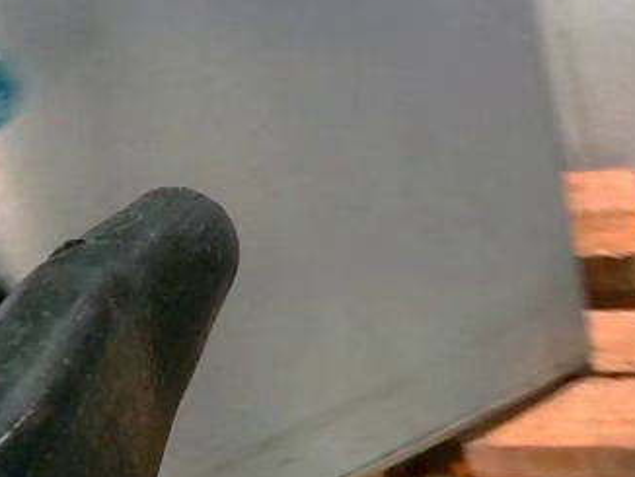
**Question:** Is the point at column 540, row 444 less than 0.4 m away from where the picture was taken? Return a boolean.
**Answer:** False

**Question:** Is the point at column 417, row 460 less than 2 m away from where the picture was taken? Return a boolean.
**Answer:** True

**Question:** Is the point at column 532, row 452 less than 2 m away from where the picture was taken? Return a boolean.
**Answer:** True

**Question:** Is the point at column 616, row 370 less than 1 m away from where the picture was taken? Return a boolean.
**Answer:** True

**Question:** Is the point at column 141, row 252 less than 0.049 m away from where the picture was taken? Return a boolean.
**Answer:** False

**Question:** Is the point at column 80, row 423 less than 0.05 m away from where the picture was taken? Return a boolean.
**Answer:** False

